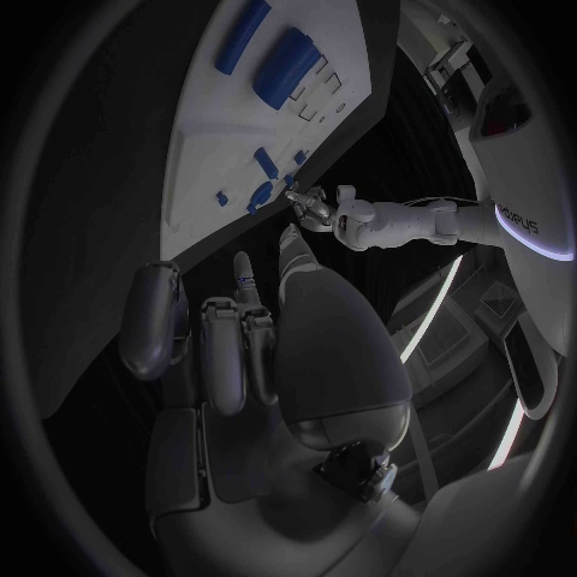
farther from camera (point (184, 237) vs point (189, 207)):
point (184, 237)
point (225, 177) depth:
183 mm
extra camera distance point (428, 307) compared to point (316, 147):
1640 mm
